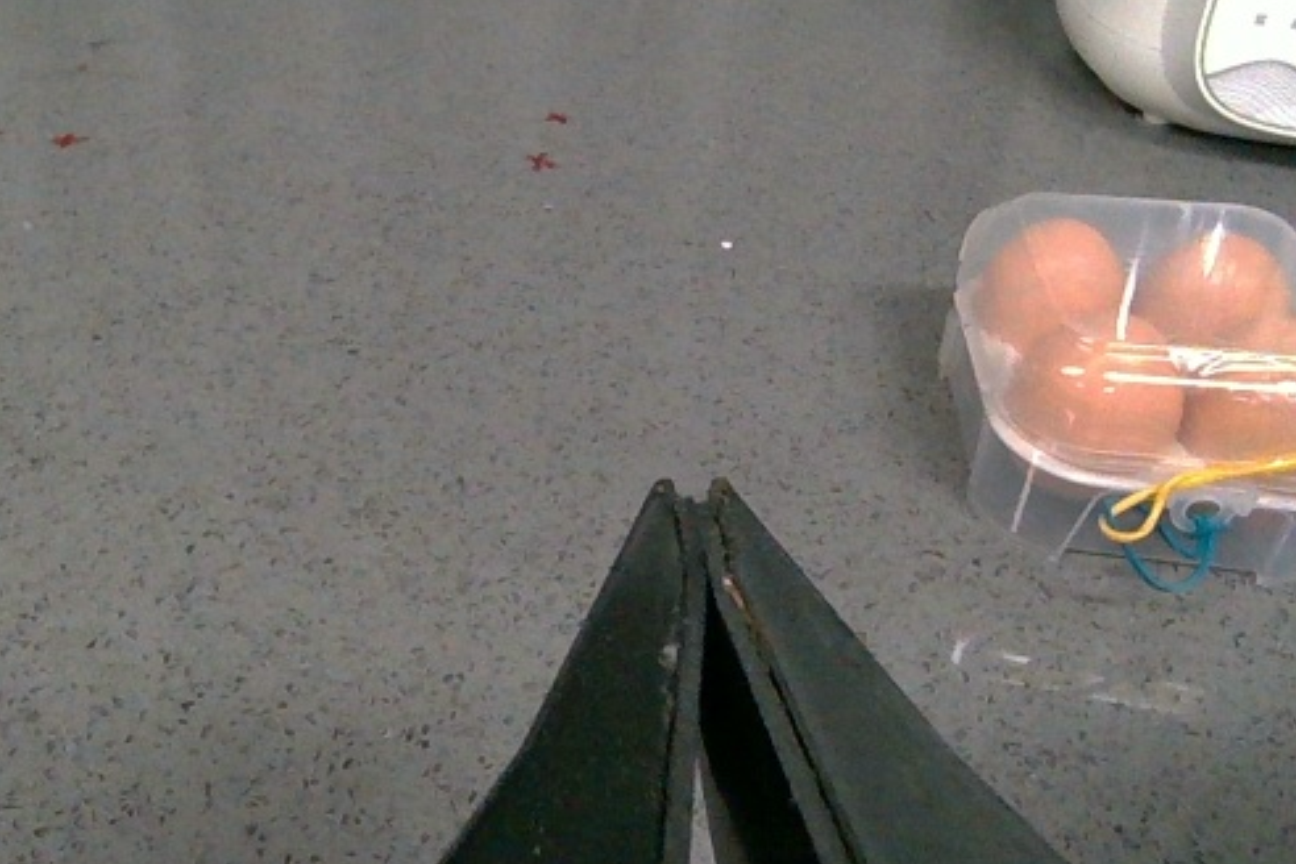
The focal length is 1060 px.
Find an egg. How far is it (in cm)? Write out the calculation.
Position in the image: (1052, 275)
Edge pixels: (977, 307), (1112, 252)
Apparent span = √((1112 - 977)² + (307 - 252)²) = 146 px
True span ≈ 4.1 cm
Depth = focal length × true span / apparent span = 1060 × 4.1 / 146 = 29.8 cm
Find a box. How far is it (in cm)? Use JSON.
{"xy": [1157, 346], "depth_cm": 26.9}
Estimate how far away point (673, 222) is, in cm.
43.4
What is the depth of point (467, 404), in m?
0.33
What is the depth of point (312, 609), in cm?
26.4
